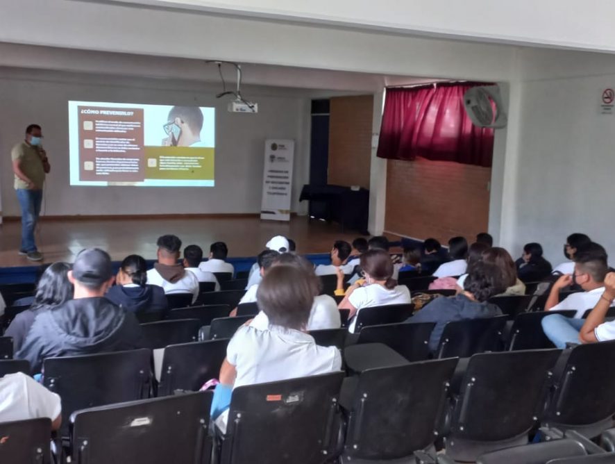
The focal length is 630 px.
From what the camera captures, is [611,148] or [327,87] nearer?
[611,148]

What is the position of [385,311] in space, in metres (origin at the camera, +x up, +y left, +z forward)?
(-0.46, -0.45, 3.67)

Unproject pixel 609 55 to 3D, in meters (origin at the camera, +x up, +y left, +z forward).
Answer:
(1.84, -3.15, 6.61)

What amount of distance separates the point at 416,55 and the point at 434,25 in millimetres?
2704

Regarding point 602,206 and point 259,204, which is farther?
point 259,204

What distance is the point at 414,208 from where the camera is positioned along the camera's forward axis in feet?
34.0

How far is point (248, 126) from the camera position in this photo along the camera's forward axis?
1254 cm

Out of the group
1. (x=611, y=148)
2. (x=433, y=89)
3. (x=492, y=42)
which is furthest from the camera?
(x=433, y=89)

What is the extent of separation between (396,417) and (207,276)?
3.09 m

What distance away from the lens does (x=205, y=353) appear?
9.00 feet

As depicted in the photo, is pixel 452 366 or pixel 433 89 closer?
pixel 452 366

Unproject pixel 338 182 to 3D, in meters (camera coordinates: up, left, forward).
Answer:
(0.96, -0.60, 12.26)

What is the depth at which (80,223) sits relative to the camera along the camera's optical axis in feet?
36.3

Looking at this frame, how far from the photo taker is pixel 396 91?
1011 centimetres

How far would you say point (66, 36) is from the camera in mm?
5727

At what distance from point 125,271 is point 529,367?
7.81 feet

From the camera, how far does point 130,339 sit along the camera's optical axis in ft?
8.45

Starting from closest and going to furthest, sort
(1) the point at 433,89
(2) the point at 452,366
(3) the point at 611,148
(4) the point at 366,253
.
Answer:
(2) the point at 452,366, (4) the point at 366,253, (3) the point at 611,148, (1) the point at 433,89

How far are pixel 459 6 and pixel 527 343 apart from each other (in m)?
2.54

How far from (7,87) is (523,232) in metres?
8.57

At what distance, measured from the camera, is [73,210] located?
11523mm

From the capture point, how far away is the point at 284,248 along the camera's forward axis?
5.32 m

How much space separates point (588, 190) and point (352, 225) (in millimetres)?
4808
